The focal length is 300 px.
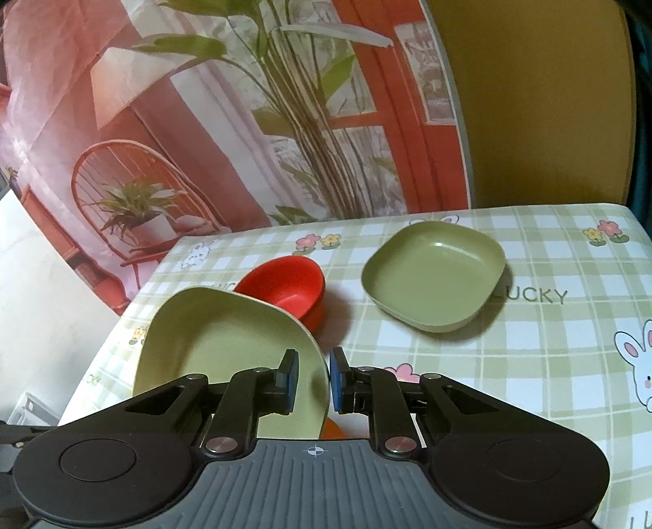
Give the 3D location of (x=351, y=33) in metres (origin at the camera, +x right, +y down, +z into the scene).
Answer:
(0.051, -0.321, 0.285)

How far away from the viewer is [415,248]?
362mm

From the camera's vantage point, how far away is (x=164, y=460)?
0.05m

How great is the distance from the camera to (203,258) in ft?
1.90

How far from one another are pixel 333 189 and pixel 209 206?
282 mm

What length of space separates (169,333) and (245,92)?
0.38m

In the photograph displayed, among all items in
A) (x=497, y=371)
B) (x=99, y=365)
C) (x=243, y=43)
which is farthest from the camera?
(x=99, y=365)

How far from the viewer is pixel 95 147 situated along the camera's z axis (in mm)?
491

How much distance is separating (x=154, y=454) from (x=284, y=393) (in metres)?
0.05

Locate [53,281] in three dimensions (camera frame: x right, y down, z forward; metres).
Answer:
(-1.042, -0.025, 0.910)

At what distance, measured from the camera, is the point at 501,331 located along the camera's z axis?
254 mm

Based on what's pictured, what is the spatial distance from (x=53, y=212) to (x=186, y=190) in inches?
21.17

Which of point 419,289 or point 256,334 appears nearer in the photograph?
point 256,334

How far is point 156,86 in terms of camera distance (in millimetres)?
381

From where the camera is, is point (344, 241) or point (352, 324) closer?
point (352, 324)

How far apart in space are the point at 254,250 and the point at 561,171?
52.4cm

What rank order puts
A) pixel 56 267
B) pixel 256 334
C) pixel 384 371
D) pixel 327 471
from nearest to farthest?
pixel 327 471, pixel 384 371, pixel 256 334, pixel 56 267

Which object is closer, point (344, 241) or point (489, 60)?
point (489, 60)

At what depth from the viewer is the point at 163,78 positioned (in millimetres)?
370

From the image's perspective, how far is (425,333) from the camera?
0.958 feet

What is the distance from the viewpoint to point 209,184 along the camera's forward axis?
22.27 inches

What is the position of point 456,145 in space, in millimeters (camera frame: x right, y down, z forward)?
(201, -198, 359)

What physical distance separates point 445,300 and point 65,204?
94.5cm
